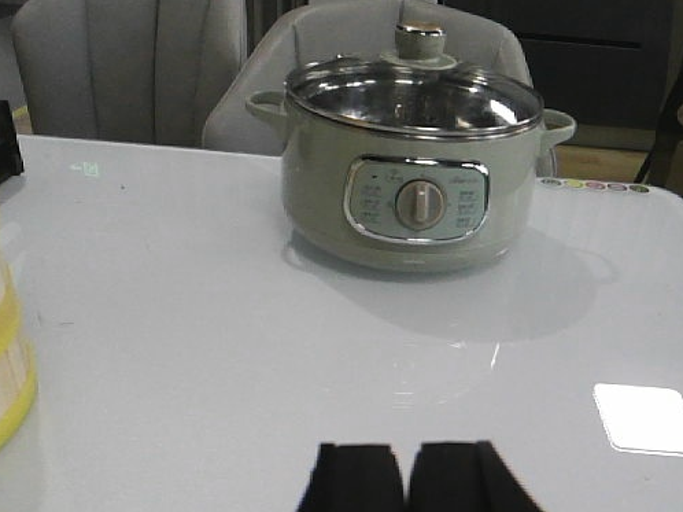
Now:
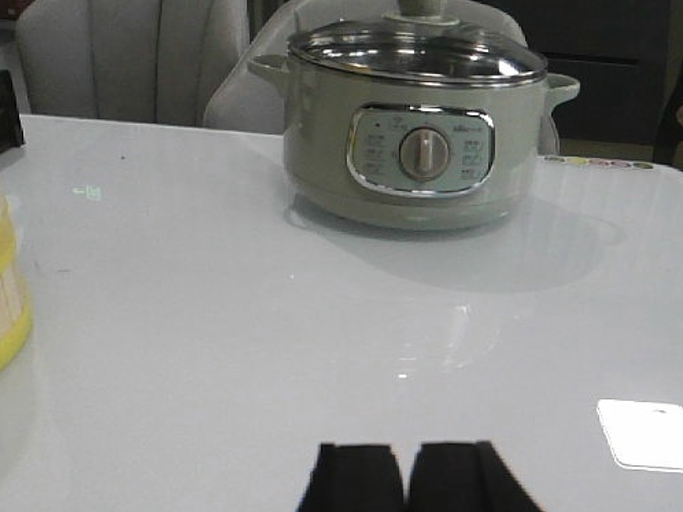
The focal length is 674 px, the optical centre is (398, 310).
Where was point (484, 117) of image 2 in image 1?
[480, 167]
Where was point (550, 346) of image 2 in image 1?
[541, 406]
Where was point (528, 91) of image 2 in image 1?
[524, 138]
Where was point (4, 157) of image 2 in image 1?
[5, 188]
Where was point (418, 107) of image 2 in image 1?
[415, 160]
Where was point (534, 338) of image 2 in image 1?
[525, 396]
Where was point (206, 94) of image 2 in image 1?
[205, 99]
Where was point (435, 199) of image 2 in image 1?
[431, 246]
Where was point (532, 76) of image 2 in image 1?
[529, 123]
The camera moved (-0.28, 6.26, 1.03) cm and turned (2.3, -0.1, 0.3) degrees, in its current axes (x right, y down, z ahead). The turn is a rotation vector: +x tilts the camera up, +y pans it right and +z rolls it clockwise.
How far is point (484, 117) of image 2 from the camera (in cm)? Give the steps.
Match in image 1: (480, 167)
Lens distortion: small
With the camera's turn undone = (480, 167) rotated by (-2.3, 0.1, -0.3) degrees = (480, 195)
Parallax in y = 195 − 117 = 78 px
Pixels from centre = 195 − 310 = -115 px
Depth = (focal length × move down − pixels from centre × move ahead) ÷ parallax = (674 × 6.26 − (-115) × 1.03) ÷ 78 = (4219.24 − (-118.45)) ÷ 78 = 4337.69 ÷ 78 = 55.6 cm
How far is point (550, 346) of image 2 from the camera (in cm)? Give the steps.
Match in image 1: (541, 406)
Lens distortion: small
With the camera's turn undone = (541, 406) rotated by (-2.3, 0.1, -0.3) degrees = (544, 433)
Parallax in y = 433 − 346 = 87 px
Pixels from centre = 433 − 310 = 123 px
Depth = (focal length × move down − pixels from centre × move ahead) ÷ parallax = (674 × 6.26 − 123 × 1.03) ÷ 87 = (4219.24 − 126.69) ÷ 87 = 4092.55 ÷ 87 = 47.0 cm
